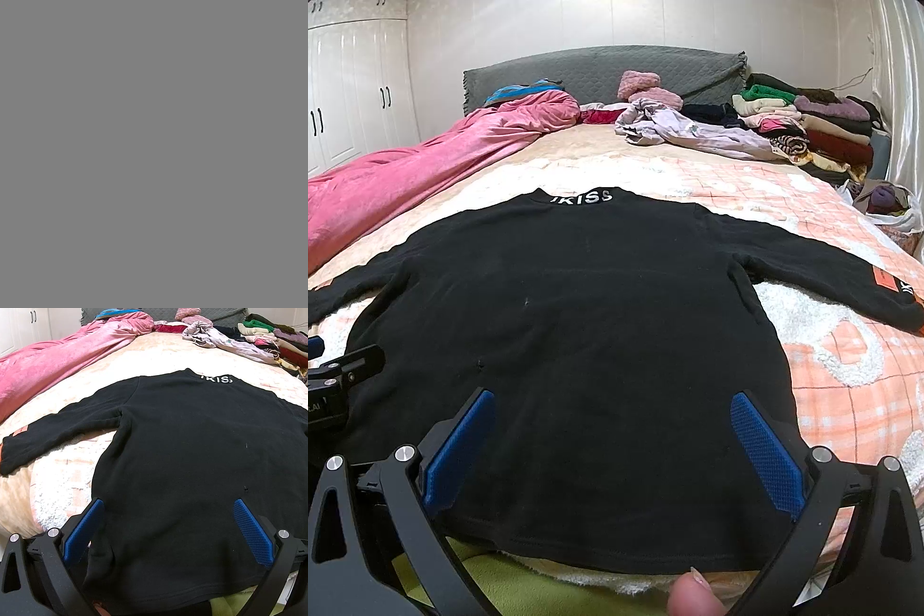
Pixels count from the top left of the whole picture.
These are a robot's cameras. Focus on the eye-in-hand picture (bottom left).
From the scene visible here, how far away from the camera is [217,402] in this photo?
0.928ft

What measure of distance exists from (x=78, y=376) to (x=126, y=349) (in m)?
0.39

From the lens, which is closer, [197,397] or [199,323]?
[197,397]

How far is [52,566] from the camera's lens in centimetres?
4.5

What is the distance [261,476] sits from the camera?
0.18m

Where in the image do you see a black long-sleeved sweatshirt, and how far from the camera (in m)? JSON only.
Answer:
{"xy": [194, 451], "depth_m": 0.206}

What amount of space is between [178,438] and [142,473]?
0.244ft

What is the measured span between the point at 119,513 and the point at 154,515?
0.04 meters

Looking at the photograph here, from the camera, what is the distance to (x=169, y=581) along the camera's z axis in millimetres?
122

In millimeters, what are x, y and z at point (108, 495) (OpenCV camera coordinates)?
(-50, 37, 169)

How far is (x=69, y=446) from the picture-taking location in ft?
0.74

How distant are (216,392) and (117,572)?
0.36 m

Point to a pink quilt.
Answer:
(25, 379)

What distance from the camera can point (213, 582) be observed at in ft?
0.38

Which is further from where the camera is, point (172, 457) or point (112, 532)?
point (172, 457)

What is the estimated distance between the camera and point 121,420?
0.749ft

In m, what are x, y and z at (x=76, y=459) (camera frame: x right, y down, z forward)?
(-0.112, -0.003, 0.213)

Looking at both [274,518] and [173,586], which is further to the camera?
[274,518]

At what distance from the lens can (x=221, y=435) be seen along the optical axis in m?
0.22
